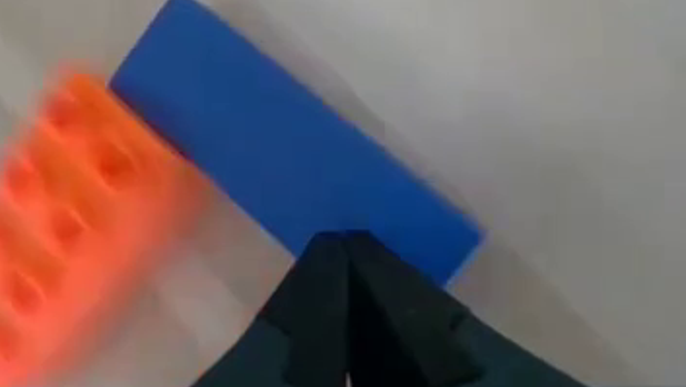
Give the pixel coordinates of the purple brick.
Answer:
(292, 170)

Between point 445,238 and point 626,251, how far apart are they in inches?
1.09

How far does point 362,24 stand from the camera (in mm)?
109

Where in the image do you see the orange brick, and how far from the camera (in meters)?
(49, 257), 0.108 meters

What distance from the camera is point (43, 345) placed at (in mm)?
111

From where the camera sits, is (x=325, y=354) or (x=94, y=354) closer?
(x=325, y=354)

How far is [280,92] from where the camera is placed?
0.10 meters

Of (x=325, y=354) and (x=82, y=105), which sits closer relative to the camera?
(x=325, y=354)

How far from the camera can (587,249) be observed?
102mm

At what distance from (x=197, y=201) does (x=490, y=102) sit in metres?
0.06

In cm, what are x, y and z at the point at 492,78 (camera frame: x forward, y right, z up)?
(10.5, 2.4, 1.9)

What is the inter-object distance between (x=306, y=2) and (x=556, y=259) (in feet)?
0.20

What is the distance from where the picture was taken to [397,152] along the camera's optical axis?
108 millimetres

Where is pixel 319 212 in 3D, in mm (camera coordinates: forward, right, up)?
(104, -4, -3)

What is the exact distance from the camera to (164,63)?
10.6cm

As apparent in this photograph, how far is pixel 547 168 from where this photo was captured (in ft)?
0.34

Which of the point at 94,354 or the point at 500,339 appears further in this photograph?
the point at 94,354

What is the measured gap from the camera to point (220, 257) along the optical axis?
0.378 feet

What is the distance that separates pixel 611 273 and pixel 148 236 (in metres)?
0.08
